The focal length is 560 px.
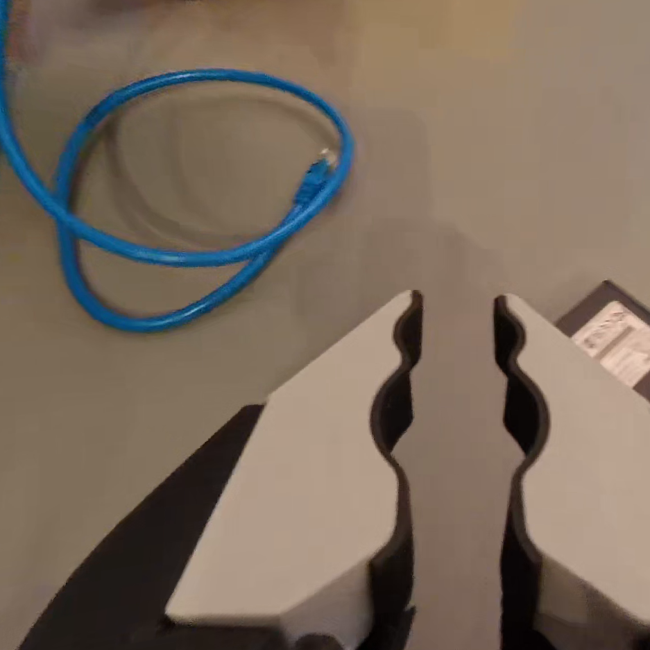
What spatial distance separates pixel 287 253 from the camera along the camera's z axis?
0.286m

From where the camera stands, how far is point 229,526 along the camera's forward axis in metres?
0.077

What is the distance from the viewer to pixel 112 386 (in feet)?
0.867

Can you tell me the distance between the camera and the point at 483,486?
20.5cm

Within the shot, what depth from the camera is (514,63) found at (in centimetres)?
33.5

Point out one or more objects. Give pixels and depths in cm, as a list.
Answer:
- table [586,121]: 29.9 cm
- switch [633,348]: 21.8 cm

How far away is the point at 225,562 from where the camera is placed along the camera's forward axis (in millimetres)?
72

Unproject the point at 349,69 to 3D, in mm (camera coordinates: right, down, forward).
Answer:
(19, -155, 356)

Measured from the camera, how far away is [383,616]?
0.245ft

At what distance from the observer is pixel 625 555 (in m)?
0.062
